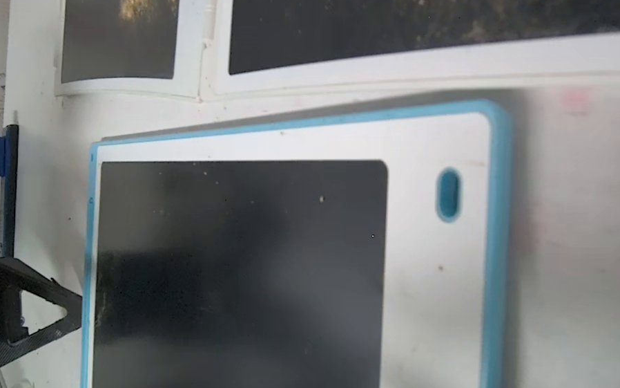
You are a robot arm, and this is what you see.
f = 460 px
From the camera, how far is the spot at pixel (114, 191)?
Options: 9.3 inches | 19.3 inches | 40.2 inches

9.3 inches

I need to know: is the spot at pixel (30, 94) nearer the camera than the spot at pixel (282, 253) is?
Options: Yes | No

No

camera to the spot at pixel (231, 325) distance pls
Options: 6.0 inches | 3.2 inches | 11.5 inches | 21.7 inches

6.0 inches

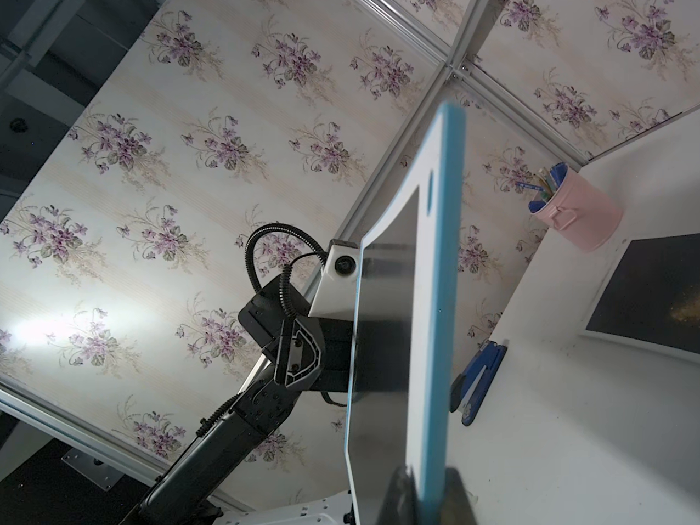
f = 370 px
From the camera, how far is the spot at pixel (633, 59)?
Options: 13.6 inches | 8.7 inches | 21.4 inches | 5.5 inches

21.4 inches

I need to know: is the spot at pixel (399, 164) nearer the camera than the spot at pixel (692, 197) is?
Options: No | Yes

No

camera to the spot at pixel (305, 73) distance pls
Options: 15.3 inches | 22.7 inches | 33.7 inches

33.7 inches

